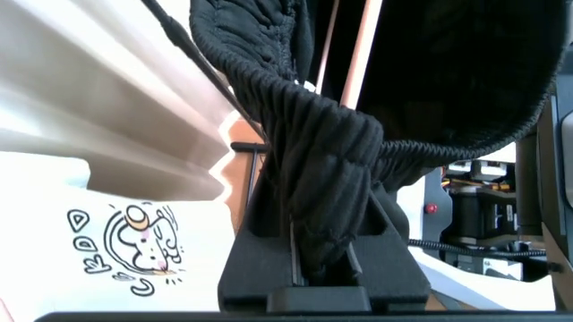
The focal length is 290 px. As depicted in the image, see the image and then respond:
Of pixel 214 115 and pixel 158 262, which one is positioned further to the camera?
pixel 214 115

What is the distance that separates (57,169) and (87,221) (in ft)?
0.460

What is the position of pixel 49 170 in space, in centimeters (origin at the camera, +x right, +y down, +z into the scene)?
(-39.2, 1.6, 48.1)

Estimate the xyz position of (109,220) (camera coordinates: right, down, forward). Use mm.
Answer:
(-283, 97, 467)

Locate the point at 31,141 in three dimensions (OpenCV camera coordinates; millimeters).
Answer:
(-407, -31, 463)

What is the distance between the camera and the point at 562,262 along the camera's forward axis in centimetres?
30.4

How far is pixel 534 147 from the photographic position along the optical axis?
38.2cm

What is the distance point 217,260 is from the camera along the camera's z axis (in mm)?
712

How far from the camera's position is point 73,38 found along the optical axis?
1.709 ft

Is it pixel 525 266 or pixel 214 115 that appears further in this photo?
pixel 214 115

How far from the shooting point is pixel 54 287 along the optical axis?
0.314 m

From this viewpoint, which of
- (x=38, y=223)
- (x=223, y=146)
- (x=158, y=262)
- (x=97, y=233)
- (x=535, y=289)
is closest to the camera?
(x=38, y=223)

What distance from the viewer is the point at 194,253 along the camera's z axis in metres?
0.653

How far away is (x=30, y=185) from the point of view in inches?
16.54

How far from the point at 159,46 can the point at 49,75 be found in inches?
13.66

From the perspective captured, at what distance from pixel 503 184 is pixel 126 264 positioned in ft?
3.649

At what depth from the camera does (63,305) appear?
0.303 m

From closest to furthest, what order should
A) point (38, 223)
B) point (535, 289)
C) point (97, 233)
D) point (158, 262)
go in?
point (38, 223), point (97, 233), point (158, 262), point (535, 289)

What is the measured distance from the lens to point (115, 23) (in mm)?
679

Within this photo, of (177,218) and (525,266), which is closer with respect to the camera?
(177,218)

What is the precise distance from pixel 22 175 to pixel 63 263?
0.175 m

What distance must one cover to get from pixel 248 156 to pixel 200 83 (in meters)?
0.386

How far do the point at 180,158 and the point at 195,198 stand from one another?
6.10 inches
